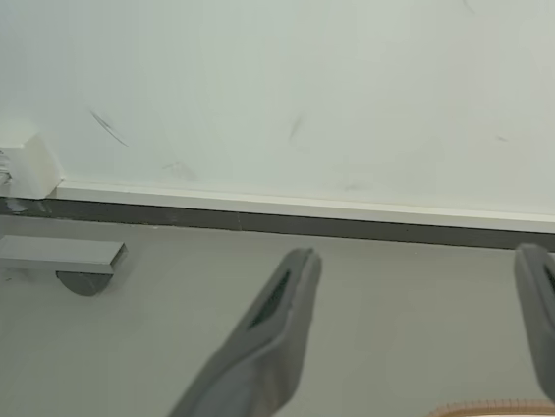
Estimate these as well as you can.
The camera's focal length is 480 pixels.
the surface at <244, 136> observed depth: 71cm.
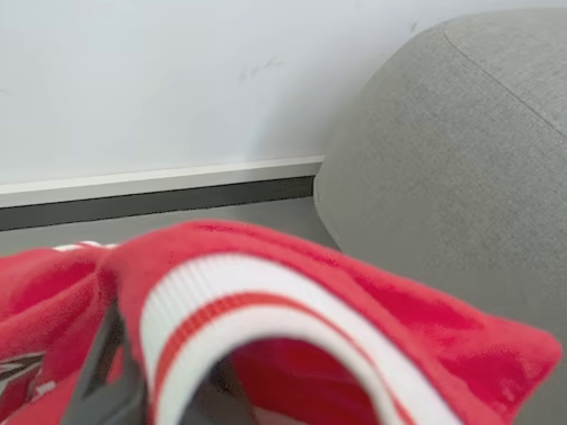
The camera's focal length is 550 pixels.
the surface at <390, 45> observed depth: 75cm.
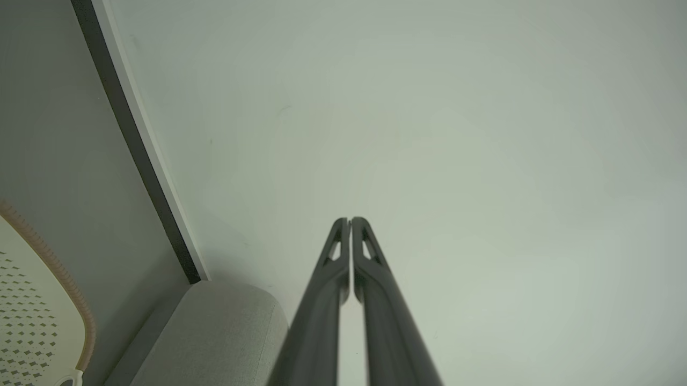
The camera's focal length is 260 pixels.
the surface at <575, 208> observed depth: 67cm.
